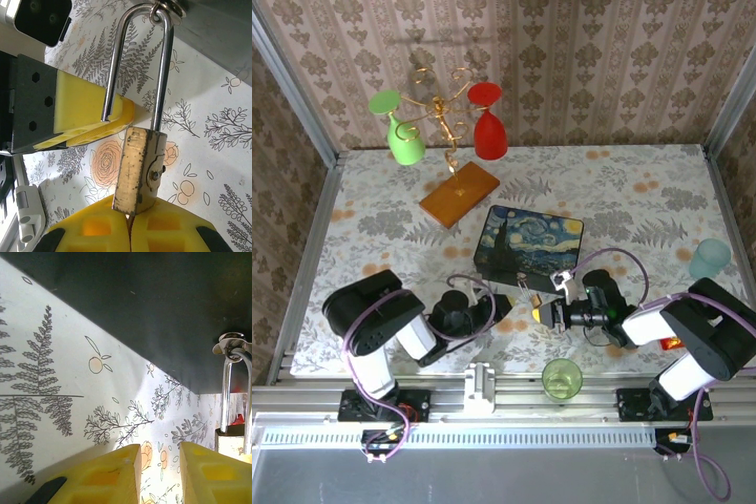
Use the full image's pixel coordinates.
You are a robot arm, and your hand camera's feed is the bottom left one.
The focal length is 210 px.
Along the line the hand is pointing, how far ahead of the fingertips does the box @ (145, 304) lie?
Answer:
approximately 0.010 m
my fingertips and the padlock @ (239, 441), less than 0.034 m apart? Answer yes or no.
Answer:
no
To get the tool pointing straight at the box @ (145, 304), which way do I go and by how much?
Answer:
left 0.006 m, up 0.063 m
